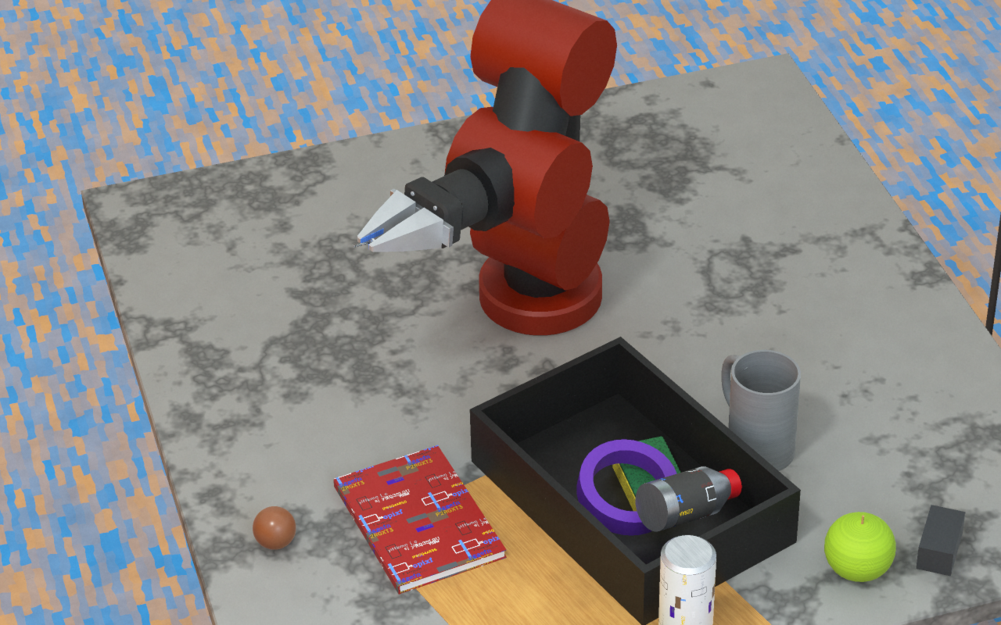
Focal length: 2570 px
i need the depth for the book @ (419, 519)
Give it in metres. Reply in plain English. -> The depth is 2.67m.
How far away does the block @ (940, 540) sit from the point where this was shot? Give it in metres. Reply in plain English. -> About 2.60m from the camera.
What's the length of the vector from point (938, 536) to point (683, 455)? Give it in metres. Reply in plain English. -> Straight line: 0.30m.
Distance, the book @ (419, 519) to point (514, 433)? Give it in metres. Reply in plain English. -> My estimate is 0.16m.
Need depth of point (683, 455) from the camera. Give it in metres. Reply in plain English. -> It's 2.75m away.
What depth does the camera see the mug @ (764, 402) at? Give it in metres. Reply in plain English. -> It's about 2.66m away.
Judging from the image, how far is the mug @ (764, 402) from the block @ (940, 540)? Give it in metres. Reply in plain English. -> Close to 0.23m.
